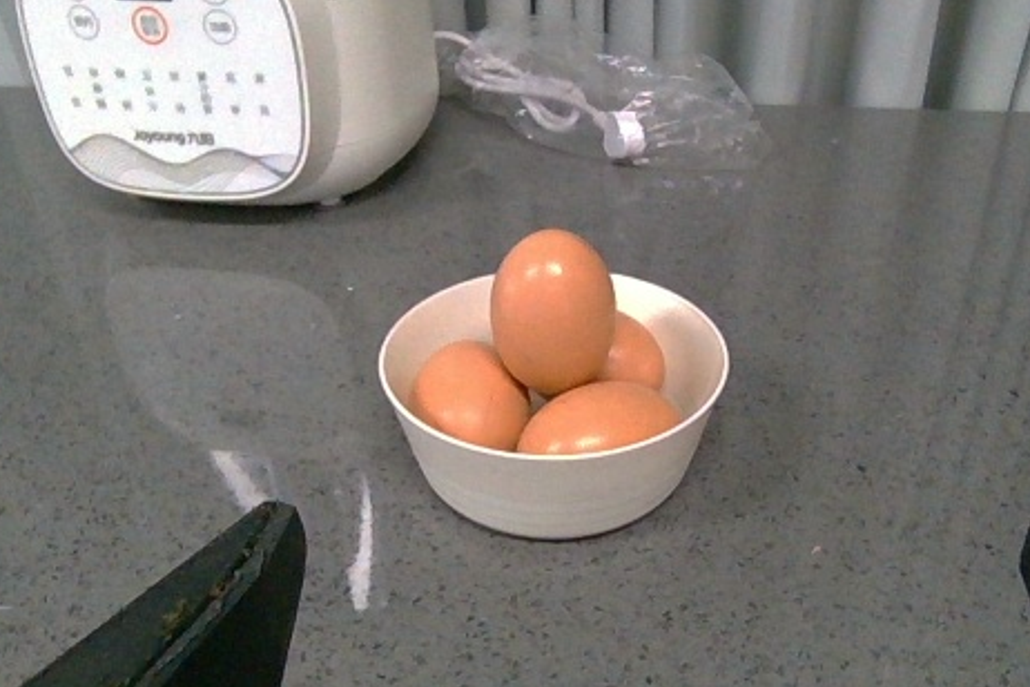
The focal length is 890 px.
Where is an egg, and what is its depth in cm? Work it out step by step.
Position in the image: (551, 300)
Edges: (552, 228), (552, 395)
Size in the image = 395 - 228 = 167 px
Actual size ≈ 5.5 cm
Depth = focal length * actual size / size in the image = 890 * 5.5 / 167 = 29.3 cm
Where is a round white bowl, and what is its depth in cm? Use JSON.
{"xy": [540, 496], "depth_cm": 27.1}
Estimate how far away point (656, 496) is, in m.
0.293
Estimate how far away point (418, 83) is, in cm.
54.2
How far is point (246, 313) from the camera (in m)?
0.420
